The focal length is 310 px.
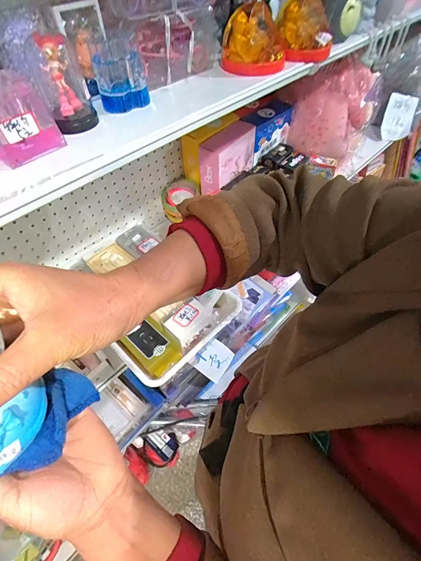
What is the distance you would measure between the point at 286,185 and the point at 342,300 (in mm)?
131

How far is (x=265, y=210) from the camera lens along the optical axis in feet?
0.97

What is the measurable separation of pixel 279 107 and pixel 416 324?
88.7 centimetres

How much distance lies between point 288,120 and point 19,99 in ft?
2.36

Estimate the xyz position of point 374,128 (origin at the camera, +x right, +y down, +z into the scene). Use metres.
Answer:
(0.659, -0.612, 1.226)

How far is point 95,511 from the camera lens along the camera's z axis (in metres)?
0.23

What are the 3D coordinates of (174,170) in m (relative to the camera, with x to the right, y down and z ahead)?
(-0.096, -0.295, 0.815)

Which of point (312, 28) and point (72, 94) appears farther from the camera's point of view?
point (312, 28)

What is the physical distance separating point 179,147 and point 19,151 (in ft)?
1.65

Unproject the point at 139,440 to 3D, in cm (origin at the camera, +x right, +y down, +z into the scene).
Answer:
(-24.1, 54.9, 104.7)

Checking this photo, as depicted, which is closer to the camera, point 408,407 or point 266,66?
point 408,407

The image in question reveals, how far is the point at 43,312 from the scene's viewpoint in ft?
0.58

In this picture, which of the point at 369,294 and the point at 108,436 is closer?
the point at 369,294

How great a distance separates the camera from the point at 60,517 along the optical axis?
0.701 ft

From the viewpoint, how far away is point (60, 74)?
34.9 centimetres

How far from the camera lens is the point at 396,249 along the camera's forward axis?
0.685 feet

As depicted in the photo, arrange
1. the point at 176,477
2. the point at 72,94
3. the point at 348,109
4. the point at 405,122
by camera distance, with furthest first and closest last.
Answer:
the point at 405,122
the point at 176,477
the point at 348,109
the point at 72,94

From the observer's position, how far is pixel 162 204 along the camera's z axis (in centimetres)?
85.3

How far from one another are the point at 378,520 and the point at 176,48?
0.61 metres

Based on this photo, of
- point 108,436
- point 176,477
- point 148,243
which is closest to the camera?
point 108,436

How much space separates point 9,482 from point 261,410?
0.19m

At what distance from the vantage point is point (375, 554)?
0.493ft

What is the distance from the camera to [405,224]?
0.24 m
